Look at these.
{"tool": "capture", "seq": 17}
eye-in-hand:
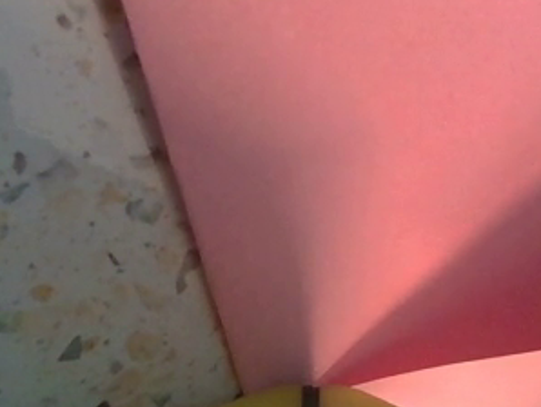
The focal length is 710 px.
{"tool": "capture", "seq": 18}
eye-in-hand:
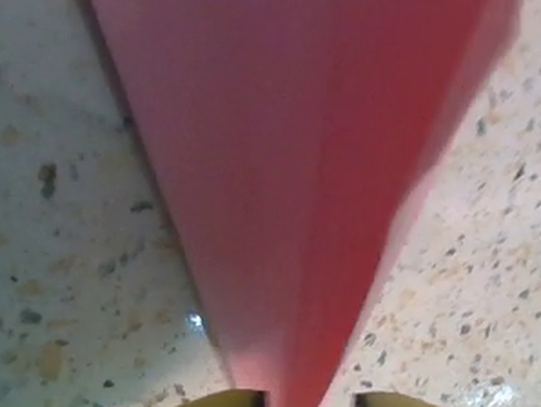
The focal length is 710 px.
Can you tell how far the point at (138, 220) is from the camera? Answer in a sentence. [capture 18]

From the lens, the point at (138, 220) is about 9.4cm away.

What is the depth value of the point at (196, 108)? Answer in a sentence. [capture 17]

The photo places the point at (196, 108) at a depth of 7.0cm.

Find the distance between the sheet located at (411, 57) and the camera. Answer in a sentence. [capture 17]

Judging by eye, the sheet located at (411, 57) is 8.5cm from the camera.

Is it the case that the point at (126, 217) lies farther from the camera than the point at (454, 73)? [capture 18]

nope

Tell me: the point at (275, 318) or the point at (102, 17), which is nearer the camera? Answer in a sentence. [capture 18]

Of the point at (275, 318) and the point at (102, 17), the camera is closer to the point at (102, 17).

